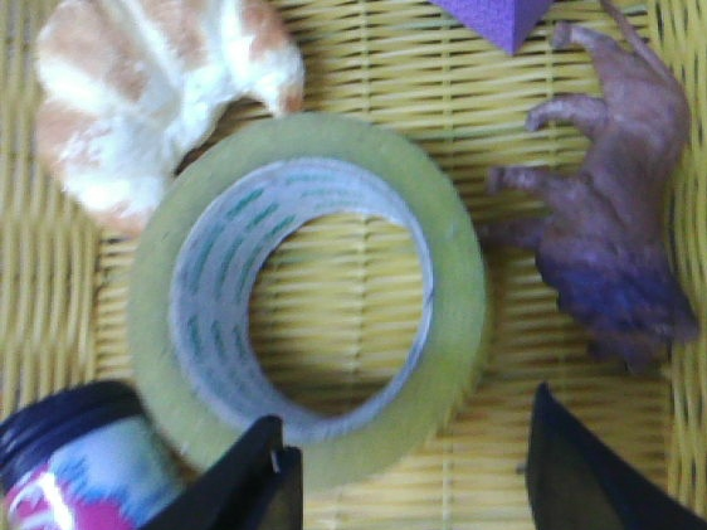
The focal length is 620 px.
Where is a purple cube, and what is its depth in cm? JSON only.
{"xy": [505, 22], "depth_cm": 21.2}
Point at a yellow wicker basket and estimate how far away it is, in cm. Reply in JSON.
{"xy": [437, 529], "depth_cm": 21.8}
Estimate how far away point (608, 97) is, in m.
0.206
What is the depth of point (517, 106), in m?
0.237
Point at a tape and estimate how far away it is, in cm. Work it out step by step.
Position in the image: (283, 173)
Opposite edges: (133, 281), (485, 320)
Span in pixels = √((485 − 133)² + (320 − 281)²) = 354 px
True span ≈ 11.0 cm
Distance from the camera = focal length × true span ÷ span in pixels = 620 × 11.0 ÷ 354 = 19.3 cm
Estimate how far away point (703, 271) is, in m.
0.203
